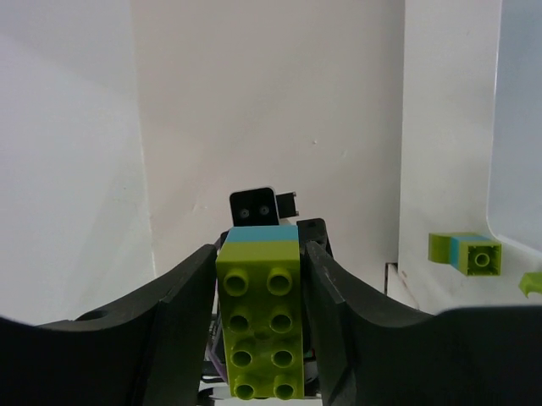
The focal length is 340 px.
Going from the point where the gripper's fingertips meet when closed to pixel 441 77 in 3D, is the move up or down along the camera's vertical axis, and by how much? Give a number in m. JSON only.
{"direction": "up", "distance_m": 0.189}

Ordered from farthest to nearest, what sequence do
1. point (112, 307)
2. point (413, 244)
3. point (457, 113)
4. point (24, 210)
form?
point (24, 210)
point (413, 244)
point (457, 113)
point (112, 307)

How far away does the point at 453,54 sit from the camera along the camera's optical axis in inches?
15.78

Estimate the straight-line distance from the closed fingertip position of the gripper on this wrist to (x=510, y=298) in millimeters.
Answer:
277

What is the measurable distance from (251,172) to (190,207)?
6.44 inches

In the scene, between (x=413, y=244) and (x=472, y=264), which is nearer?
(x=472, y=264)

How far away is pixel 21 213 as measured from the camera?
829 millimetres

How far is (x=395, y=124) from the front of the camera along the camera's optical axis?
0.69 m

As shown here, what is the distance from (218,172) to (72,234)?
0.42 metres

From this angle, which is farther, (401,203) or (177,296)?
(401,203)

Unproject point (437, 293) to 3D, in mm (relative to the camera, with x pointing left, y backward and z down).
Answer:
(-236, -475, 127)

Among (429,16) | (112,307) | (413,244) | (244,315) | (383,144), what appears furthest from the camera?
(383,144)

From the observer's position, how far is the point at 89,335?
0.156ft

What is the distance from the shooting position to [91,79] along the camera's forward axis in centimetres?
74.0

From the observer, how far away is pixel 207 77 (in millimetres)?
698

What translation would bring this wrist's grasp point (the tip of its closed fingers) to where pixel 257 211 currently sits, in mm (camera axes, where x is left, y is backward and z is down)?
(8, -159, -13)

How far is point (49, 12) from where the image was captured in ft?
2.35

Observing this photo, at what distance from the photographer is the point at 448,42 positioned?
41.6 centimetres

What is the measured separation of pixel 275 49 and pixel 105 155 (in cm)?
45.6

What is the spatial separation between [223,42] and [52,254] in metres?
0.67

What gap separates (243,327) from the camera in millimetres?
130

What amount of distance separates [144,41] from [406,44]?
20.44 inches

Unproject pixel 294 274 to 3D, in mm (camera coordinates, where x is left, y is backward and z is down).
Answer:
(-8, -125, 26)

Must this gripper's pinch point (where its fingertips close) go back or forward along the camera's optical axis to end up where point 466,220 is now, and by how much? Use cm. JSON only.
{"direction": "forward", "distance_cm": 23.3}

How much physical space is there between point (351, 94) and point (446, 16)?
0.27m

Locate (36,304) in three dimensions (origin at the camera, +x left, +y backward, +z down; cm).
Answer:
(63.1, -88.4, 26.6)
